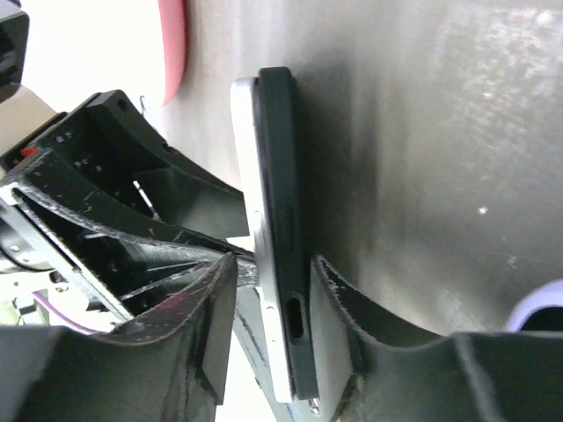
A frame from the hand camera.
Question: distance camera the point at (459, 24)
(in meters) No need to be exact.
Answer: 0.09 meters.

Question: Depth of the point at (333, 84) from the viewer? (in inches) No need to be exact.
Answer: 6 inches.

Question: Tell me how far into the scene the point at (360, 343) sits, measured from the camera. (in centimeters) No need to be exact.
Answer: 6 centimeters.

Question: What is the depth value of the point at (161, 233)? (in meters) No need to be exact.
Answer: 0.16 meters.

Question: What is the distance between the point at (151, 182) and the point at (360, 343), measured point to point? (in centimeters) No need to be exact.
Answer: 17 centimeters.

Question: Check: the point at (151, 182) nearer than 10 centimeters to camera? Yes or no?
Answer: No.

